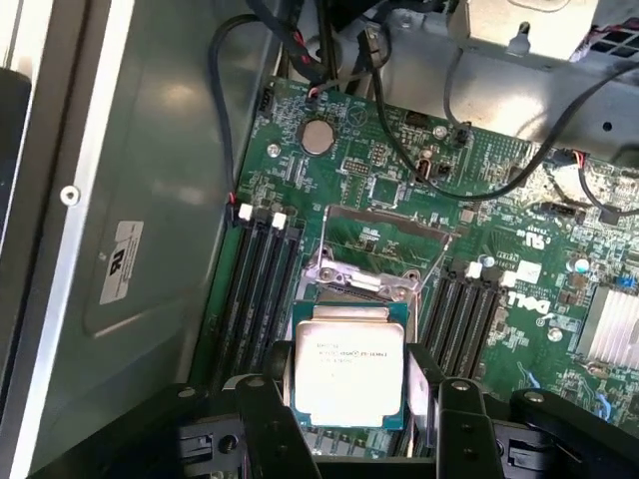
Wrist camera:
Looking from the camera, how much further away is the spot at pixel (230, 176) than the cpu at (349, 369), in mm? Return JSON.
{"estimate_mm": 87}
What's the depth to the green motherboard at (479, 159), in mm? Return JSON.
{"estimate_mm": 235}
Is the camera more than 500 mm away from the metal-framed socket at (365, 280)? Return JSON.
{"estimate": false}
